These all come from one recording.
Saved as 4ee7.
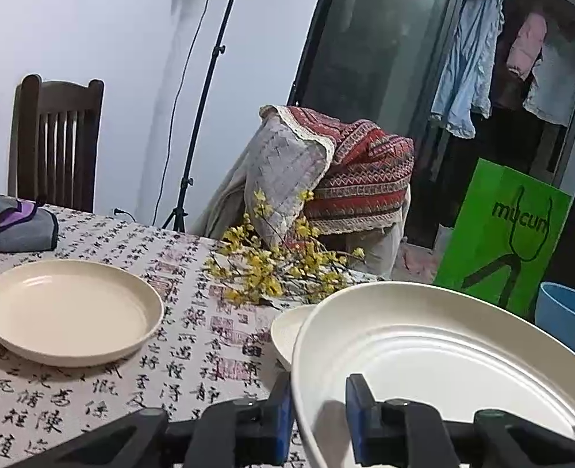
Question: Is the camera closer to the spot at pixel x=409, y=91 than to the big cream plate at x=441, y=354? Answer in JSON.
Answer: {"result": false}

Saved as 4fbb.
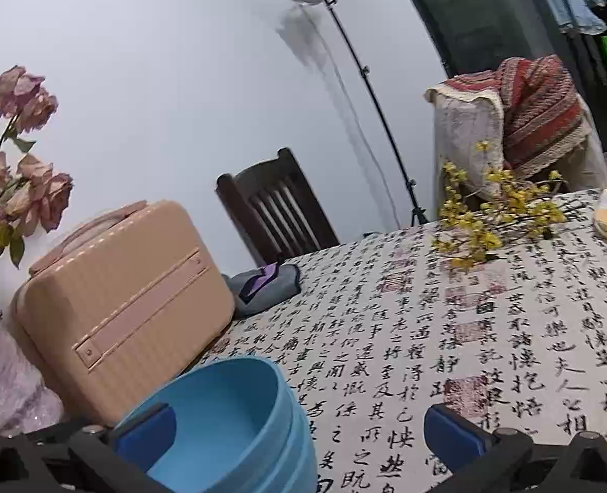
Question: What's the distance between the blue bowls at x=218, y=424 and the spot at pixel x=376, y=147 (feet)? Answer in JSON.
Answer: {"result_ft": 5.4}

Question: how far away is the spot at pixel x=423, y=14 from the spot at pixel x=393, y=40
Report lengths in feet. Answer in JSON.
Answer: {"result_ft": 0.8}

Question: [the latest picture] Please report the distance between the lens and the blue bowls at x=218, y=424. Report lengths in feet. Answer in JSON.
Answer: {"result_ft": 0.9}

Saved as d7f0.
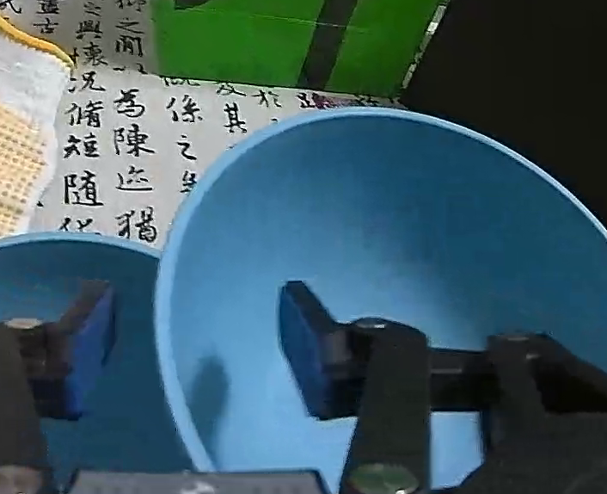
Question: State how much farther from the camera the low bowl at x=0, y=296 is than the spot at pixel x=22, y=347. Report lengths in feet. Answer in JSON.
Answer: {"result_ft": 0.4}

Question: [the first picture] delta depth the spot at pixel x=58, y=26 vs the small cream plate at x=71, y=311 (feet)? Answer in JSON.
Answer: {"result_ft": 1.3}

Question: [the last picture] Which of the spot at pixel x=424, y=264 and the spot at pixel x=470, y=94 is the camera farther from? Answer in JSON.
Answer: {"result": "spot at pixel x=470, y=94"}

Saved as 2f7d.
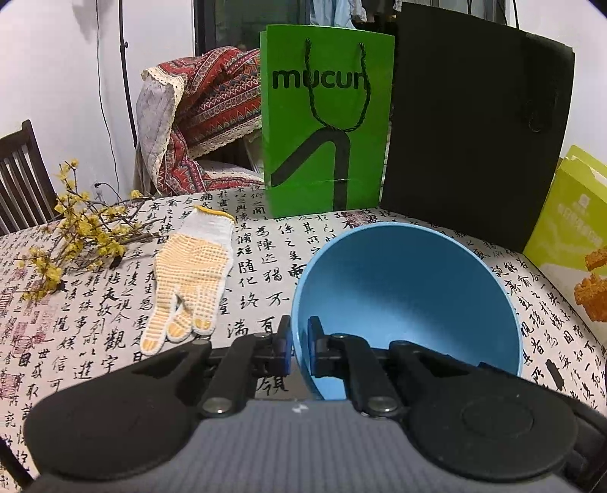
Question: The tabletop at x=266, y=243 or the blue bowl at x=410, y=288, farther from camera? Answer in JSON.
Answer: {"result": "tabletop"}

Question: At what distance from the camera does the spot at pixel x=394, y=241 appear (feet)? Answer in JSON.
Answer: {"result_ft": 0.7}

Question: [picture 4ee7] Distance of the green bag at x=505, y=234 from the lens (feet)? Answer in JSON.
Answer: {"result_ft": 2.2}

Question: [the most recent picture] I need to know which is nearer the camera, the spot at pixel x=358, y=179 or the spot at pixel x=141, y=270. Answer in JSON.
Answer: {"result": "spot at pixel x=141, y=270"}

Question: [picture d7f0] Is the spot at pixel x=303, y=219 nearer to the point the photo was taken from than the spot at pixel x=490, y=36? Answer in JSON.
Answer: {"result": true}

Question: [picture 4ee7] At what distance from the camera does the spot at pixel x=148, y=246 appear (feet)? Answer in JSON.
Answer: {"result_ft": 2.1}

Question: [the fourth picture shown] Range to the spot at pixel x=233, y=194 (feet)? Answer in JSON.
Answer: {"result_ft": 1.6}

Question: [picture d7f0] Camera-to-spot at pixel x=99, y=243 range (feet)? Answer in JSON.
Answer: {"result_ft": 0.7}

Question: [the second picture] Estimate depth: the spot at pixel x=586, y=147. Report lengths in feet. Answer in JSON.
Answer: {"result_ft": 3.0}

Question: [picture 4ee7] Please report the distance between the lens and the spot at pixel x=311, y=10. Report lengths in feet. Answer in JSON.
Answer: {"result_ft": 5.9}

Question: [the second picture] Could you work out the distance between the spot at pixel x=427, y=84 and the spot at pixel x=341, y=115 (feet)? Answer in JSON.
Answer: {"result_ft": 1.5}

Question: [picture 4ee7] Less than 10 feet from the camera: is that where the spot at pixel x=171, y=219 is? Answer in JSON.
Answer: {"result": true}

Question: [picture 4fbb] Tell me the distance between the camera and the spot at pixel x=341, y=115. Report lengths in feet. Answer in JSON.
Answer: {"result_ft": 6.2}

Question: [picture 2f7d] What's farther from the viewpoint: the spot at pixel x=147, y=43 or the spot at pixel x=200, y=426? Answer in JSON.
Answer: {"result": "spot at pixel x=147, y=43"}

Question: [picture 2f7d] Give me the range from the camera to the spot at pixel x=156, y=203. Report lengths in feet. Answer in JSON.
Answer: {"result_ft": 1.5}

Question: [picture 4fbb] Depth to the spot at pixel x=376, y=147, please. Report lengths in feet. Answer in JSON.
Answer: {"result_ft": 5.8}

